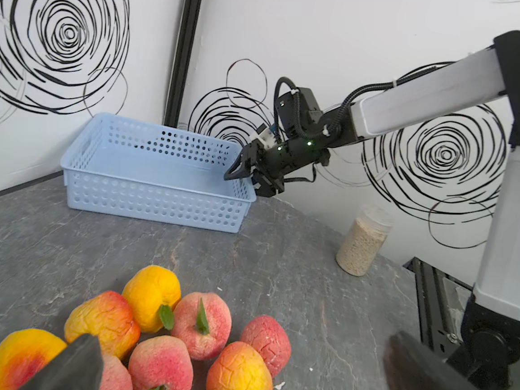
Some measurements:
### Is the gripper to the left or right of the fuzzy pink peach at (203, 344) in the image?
Right

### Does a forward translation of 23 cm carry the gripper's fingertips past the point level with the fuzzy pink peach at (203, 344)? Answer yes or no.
Yes

